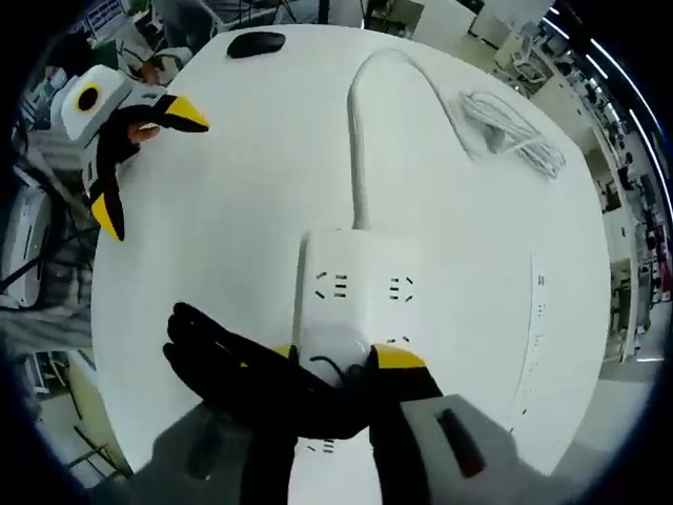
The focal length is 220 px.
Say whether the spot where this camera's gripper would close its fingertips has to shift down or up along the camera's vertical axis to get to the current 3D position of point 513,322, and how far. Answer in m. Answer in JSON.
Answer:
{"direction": "down", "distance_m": 0.028}

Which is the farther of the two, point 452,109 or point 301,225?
point 452,109

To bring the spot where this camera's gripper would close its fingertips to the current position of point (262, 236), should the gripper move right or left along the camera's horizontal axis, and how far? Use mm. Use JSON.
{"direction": "left", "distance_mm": 75}

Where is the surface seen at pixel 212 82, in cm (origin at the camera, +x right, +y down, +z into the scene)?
(-18.4, -25.3, 22.0)

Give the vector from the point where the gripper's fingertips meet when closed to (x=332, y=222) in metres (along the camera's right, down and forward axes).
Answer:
(-0.014, -0.081, 0.064)

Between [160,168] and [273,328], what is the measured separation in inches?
8.98

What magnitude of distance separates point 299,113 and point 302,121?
0.015m

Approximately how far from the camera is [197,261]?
175 mm

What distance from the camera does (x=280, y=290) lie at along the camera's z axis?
17.7cm

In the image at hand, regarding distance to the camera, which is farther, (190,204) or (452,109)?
(452,109)

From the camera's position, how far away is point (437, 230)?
7.85 inches

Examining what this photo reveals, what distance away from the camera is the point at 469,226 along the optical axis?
20.4 centimetres

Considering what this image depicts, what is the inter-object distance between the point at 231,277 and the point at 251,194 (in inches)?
3.07

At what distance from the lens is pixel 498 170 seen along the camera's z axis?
0.743ft

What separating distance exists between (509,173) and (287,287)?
1.065ft

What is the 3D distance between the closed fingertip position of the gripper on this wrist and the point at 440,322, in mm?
103

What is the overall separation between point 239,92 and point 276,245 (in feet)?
0.734

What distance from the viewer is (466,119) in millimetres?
239

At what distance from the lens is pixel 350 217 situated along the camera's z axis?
0.639 feet

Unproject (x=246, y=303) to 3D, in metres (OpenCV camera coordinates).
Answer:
(-0.075, 0.044, 0.173)

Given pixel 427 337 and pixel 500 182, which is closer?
pixel 427 337

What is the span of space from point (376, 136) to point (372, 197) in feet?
0.253

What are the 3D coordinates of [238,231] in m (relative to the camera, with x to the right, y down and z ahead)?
(-0.087, -0.017, 0.184)

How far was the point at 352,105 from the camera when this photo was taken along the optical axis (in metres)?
0.222

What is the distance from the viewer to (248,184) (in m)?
0.193
